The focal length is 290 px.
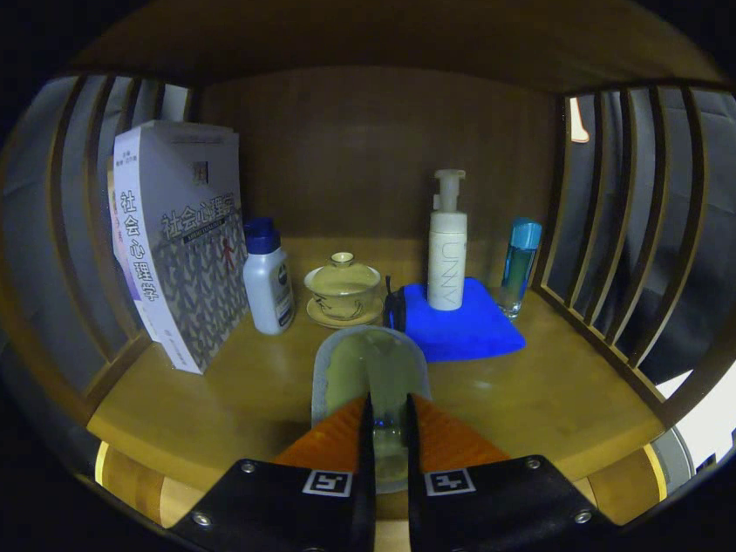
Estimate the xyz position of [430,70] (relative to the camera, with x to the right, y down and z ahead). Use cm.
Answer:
(7.3, -30.3, 26.6)

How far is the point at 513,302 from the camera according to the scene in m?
0.316

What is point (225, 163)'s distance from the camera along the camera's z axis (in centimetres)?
25.9

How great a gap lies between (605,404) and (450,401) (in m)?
0.158

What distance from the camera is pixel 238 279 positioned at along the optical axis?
314mm

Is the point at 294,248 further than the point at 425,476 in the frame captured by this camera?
Yes

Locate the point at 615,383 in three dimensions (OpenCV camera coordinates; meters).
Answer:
(0.251, 0.128, 0.188)

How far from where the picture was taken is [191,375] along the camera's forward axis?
0.221 meters

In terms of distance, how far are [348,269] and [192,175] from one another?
7.59 inches

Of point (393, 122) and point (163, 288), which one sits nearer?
point (163, 288)

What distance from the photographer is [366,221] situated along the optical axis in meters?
0.363

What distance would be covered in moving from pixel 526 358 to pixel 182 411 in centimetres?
33.2

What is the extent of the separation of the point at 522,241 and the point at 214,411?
0.354 m

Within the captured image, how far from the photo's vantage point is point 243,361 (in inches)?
9.82

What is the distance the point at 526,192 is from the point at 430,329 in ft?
0.853

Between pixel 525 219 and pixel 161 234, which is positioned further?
pixel 525 219

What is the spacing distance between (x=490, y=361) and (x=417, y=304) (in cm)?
11.3

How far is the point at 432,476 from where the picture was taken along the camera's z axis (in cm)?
6.2

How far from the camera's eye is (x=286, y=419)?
189 mm

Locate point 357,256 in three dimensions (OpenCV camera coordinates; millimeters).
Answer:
(-14, -30, 383)

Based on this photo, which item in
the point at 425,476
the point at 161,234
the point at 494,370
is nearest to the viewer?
the point at 425,476

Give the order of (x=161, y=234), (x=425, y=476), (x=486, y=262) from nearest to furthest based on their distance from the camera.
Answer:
(x=425, y=476) → (x=161, y=234) → (x=486, y=262)

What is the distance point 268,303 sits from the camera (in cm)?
27.1
